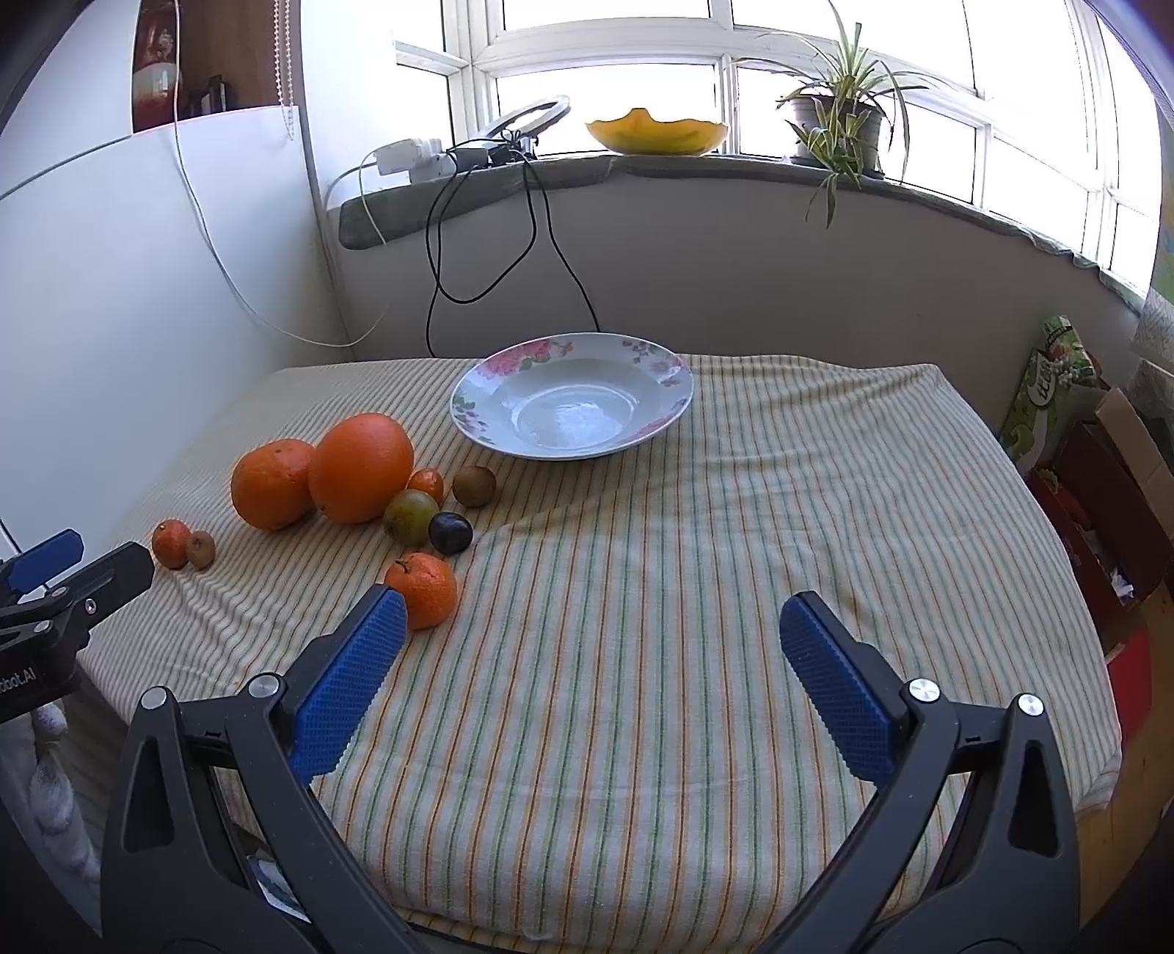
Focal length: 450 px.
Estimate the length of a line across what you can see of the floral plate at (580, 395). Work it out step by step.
Physical size ≈ 17.2 cm
Edge pixels: (450, 414), (692, 379)
Size in the image = √((692 − 450)² + (414 − 379)²) = 245 px
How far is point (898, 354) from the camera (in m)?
0.540
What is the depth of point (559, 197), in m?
0.495
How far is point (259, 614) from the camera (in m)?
0.202
